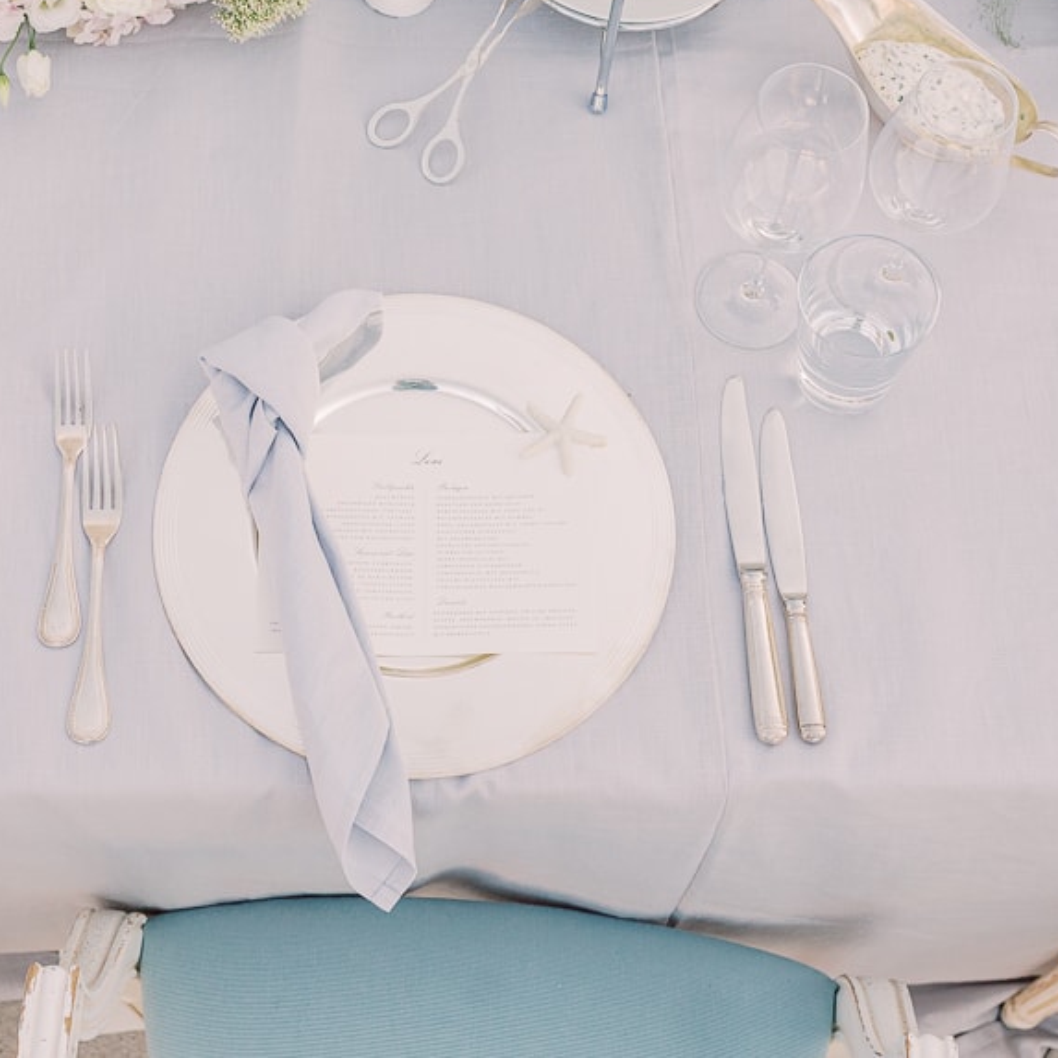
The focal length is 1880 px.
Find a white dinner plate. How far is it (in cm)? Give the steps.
Position in the image: (456, 403)
Endpoints: (163, 610), (663, 475)
Apparent span = sqrt((663 - 163)^2 + (610 - 475)^2) = 518 px
Real span: about 32.5 cm
Depth = focal length * real span / apparent span = 1880 * 32.5 / 518 = 118.0 cm
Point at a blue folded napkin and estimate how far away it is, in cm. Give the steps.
Position in the image: (316, 588)
Endpoints: (264, 320), (386, 907)
Apparent span = sqrt((386 - 264)^2 + (907 - 320)^2) = 600 px
Real span: about 35.7 cm
Depth = focal length * real span / apparent span = 1880 * 35.7 / 600 = 111.9 cm
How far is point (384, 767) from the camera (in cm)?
109.9
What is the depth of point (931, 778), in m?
1.128
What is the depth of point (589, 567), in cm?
116.8
